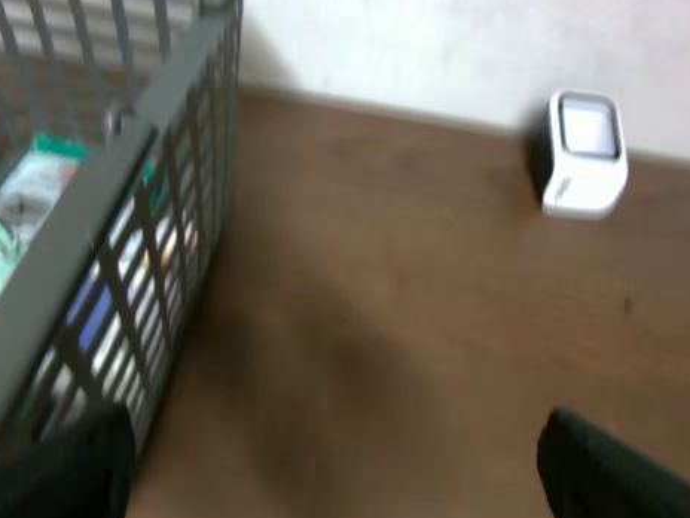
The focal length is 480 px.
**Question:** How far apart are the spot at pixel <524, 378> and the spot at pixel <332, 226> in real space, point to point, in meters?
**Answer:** 0.240 m

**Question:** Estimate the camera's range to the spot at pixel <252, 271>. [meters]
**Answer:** 0.472 m

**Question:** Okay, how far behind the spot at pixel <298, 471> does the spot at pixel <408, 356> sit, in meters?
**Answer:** 0.069 m

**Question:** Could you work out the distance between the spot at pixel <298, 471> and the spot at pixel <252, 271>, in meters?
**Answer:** 0.191 m

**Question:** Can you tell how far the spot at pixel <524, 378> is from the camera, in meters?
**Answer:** 0.438 m

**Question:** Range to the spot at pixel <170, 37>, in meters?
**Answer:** 0.400 m

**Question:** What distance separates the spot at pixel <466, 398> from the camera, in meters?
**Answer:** 0.420 m

